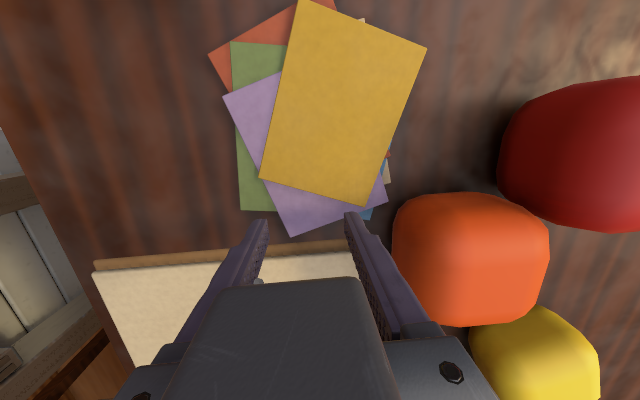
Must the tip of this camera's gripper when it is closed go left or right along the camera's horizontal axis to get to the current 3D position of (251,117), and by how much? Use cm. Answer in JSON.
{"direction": "left", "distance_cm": 3.9}

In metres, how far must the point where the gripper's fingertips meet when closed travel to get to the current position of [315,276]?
0.07

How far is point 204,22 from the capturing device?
0.15 metres

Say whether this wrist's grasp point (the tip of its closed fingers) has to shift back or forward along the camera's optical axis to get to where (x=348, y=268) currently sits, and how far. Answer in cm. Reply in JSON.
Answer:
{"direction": "forward", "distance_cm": 4.0}

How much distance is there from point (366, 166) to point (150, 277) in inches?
8.39

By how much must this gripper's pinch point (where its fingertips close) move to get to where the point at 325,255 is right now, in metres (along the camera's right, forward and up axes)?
(0.015, 0.036, -0.031)

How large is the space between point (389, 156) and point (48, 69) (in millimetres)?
248

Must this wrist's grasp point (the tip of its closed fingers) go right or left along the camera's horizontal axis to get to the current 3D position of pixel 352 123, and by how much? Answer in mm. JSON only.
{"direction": "right", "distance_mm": 34}

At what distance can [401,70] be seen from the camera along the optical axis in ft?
0.51

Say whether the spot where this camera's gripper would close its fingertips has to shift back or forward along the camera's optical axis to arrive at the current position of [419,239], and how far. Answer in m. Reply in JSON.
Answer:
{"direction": "back", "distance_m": 0.022}

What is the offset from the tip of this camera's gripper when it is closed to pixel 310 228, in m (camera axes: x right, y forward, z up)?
(0.002, 0.026, -0.005)

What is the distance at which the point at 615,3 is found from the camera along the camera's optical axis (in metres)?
0.16

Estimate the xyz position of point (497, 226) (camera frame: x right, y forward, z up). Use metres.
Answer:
(0.105, 0.133, -0.016)

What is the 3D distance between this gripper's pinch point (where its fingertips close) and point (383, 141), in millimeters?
86

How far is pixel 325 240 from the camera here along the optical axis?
20.8cm

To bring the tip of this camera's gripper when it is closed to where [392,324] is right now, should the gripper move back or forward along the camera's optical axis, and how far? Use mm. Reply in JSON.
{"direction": "back", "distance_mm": 94}

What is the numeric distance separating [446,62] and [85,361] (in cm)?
141.2

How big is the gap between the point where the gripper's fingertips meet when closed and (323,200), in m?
0.03

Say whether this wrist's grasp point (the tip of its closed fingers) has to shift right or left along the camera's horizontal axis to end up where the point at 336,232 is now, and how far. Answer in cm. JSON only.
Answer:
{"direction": "right", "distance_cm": 2.5}

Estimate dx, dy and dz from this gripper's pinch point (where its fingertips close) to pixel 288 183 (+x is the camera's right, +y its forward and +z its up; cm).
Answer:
(-1.5, 1.0, 3.2)
